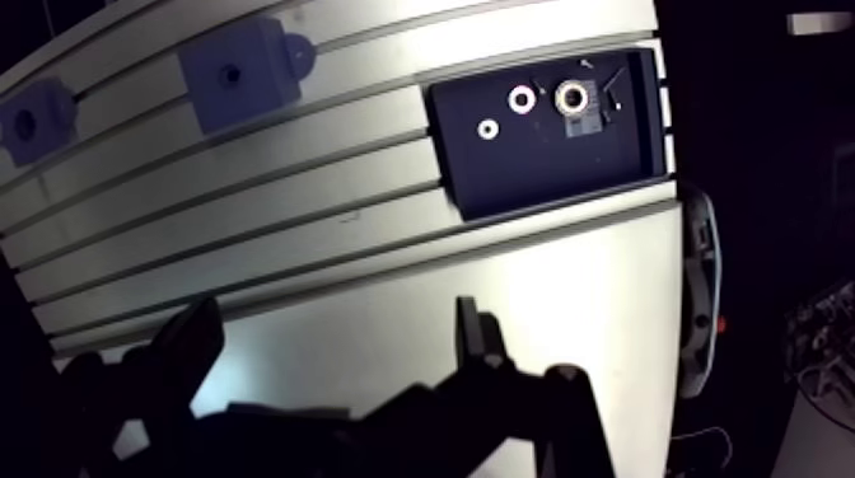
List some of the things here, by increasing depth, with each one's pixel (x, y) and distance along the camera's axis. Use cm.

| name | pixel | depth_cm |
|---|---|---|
| blue plastic block | [239, 71] | 34.2 |
| blue plastic block | [38, 121] | 37.3 |
| metal ring | [575, 88] | 40.5 |
| metal ring | [527, 92] | 41.1 |
| metal ring | [489, 129] | 42.7 |
| gray square part | [589, 121] | 42.7 |
| dark blue tray | [494, 159] | 43.9 |

